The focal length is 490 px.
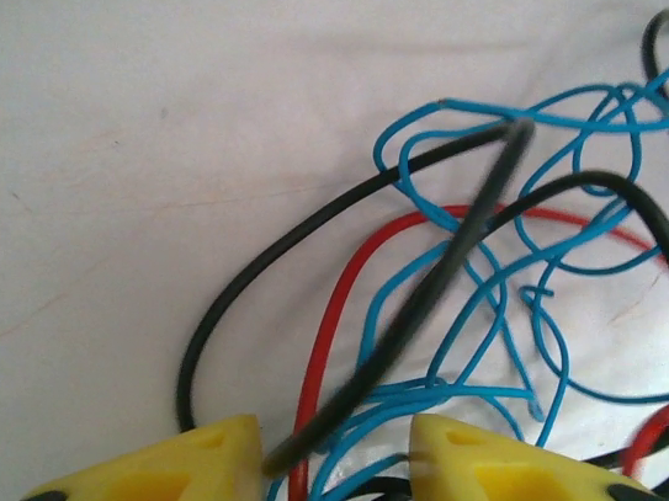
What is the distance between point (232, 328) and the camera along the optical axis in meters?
0.101

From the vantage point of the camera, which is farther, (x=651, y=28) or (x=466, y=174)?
(x=651, y=28)

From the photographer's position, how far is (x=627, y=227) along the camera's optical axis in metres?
0.150

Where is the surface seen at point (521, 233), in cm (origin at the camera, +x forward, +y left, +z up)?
(13.1, -5.0, 0.5)

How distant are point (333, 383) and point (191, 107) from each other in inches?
2.65

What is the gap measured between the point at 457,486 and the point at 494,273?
71mm

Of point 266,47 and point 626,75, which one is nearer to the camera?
point 266,47

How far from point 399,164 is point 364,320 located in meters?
0.038

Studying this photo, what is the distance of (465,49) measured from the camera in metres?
0.127

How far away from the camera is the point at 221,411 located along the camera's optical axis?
3.93 inches

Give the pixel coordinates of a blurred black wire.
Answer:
(425, 284)

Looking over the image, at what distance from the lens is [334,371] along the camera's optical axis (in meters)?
0.110

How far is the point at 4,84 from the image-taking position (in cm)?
8.6

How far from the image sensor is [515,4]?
0.135 m

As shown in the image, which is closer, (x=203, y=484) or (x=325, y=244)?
(x=203, y=484)

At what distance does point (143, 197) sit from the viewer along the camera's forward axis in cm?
9.5

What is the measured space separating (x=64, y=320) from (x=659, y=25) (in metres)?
0.190

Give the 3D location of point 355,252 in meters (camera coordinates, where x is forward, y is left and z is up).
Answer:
(0.113, -0.005, -0.001)
